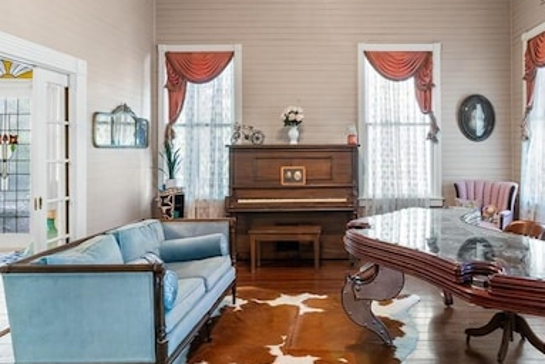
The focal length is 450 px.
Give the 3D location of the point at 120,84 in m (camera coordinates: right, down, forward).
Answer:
(-1.71, -1.12, 5.34)

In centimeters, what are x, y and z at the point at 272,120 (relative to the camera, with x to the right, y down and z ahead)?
(2, -83, 600)

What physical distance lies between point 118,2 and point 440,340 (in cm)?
483

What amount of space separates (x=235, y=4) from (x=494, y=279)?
17.2ft

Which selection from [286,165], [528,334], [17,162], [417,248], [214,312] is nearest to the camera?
[417,248]

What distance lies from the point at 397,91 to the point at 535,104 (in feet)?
5.60

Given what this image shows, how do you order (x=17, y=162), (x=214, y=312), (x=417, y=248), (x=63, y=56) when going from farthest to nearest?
(x=17, y=162)
(x=63, y=56)
(x=214, y=312)
(x=417, y=248)

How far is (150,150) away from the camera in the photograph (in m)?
6.07

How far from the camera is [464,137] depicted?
570cm

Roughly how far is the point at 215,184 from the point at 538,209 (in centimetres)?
397

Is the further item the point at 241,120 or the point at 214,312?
the point at 241,120

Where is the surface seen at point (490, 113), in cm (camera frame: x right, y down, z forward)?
(292, -93, 563)

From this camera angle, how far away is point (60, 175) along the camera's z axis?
173 inches

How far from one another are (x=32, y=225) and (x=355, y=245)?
9.51 ft

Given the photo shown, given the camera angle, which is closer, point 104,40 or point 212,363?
point 212,363

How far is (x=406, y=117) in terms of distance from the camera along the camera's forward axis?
5.77 meters

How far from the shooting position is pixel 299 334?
3.29 m

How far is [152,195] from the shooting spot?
20.1 ft

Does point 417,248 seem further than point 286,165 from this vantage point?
No

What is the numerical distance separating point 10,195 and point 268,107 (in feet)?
12.9

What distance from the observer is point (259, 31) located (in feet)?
19.6

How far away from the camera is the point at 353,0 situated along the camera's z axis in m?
5.81

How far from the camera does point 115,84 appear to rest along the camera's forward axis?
525 centimetres
